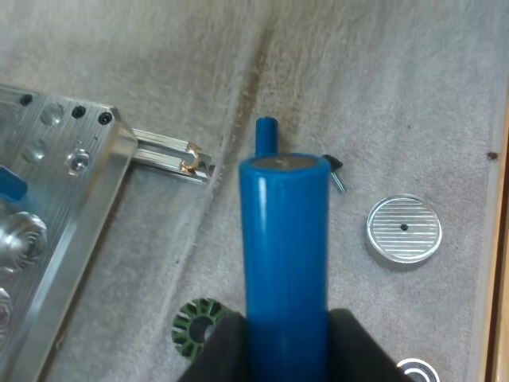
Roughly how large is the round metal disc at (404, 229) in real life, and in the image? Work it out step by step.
Physical size ≈ 4.9 cm
Opposite edges: (367, 229), (441, 229)
Apparent size = 441 - 367 = 74 px
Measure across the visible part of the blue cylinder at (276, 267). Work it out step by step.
Physical size ≈ 1.4 cm
Opposite edges: (244, 267), (326, 267)
Apparent size = 326 - 244 = 82 px
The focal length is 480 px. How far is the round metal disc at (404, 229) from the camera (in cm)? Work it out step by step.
Distance from the camera = focal length * physical size / apparent size = 480 * 4.9 / 74 = 31.8 cm
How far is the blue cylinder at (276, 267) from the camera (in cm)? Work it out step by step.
Distance from the camera = focal length * physical size / apparent size = 480 * 1.4 / 82 = 8.2 cm
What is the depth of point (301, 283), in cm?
8.1
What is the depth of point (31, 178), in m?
0.345
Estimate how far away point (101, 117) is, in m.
0.354
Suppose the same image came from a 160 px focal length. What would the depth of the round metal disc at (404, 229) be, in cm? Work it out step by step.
Distance from the camera = focal length * physical size / apparent size = 160 * 4.9 / 74 = 10.6 cm
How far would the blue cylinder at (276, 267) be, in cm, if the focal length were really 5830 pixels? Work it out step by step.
Distance from the camera = focal length * physical size / apparent size = 5830 * 1.4 / 82 = 99.5 cm
